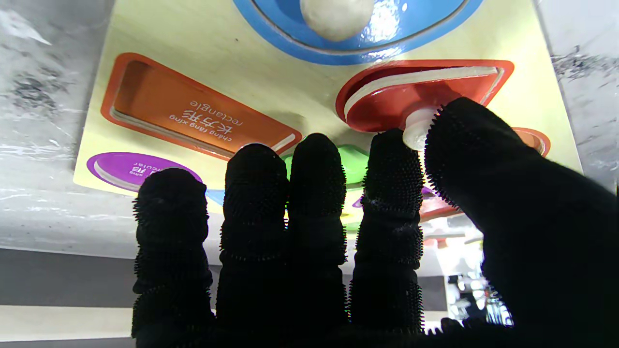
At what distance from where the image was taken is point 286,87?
7.9cm

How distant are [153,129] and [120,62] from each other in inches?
1.19

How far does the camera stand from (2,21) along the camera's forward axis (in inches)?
2.43

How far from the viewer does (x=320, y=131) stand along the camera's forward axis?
0.10m

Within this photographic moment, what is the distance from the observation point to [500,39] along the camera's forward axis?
68mm

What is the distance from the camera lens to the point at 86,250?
0.33 metres

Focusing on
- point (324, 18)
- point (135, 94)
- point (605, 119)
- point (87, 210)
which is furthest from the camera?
point (87, 210)

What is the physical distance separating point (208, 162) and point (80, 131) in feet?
0.16

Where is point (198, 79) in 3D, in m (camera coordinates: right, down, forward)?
(-0.031, -0.028, 0.076)

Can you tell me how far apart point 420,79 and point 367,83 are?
0.01 meters

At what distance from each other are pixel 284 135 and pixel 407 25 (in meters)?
0.05

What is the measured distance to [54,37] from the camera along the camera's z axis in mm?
66

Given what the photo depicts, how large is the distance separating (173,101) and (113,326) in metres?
0.43

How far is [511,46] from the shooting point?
7.0 cm

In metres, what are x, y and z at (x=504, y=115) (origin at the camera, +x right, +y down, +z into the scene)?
(0.074, -0.023, 0.098)

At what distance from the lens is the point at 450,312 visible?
911mm

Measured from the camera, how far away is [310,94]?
83 mm

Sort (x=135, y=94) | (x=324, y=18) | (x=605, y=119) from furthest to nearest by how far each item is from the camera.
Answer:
(x=605, y=119) > (x=135, y=94) > (x=324, y=18)

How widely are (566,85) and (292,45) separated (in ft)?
0.30

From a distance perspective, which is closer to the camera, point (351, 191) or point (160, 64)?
point (160, 64)

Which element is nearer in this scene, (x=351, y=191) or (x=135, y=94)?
(x=135, y=94)

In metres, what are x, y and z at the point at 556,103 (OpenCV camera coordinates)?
(0.090, -0.027, 0.093)

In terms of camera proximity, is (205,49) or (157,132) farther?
(157,132)
